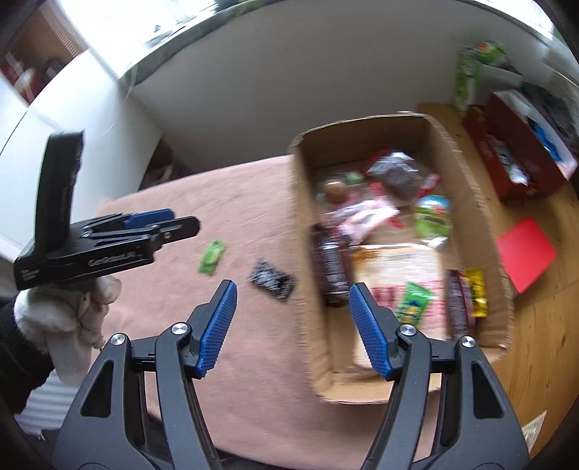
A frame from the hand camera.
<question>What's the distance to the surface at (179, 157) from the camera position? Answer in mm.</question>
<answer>873 mm, roughly.</answer>
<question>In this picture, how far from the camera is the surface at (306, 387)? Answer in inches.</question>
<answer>It's 7.3 in away.</answer>
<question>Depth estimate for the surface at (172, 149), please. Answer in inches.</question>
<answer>The camera is 32.7 in from the surface at (172, 149).</answer>
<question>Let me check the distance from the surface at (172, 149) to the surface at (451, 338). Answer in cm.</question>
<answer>That's roughly 104.9 cm.</answer>
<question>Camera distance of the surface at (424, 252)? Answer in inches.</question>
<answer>I'd estimate 6.4 in.</answer>
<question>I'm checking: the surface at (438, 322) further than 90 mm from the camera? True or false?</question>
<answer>true</answer>
